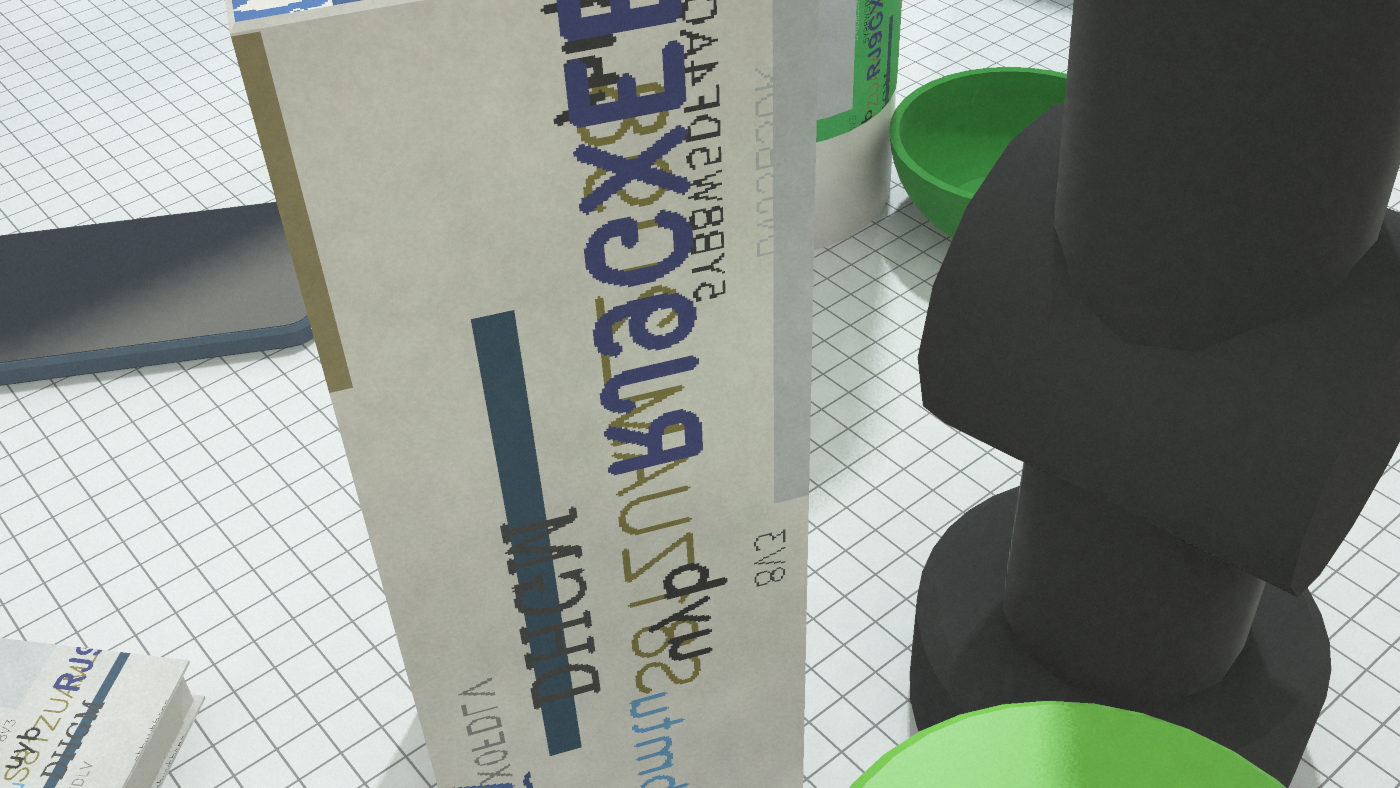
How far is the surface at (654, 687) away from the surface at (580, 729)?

Around 15 mm

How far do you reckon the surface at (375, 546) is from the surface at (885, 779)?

Around 80 mm

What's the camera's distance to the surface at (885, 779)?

Around 182 mm

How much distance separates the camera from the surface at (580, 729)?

Around 254 mm

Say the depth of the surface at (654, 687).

Around 253 mm

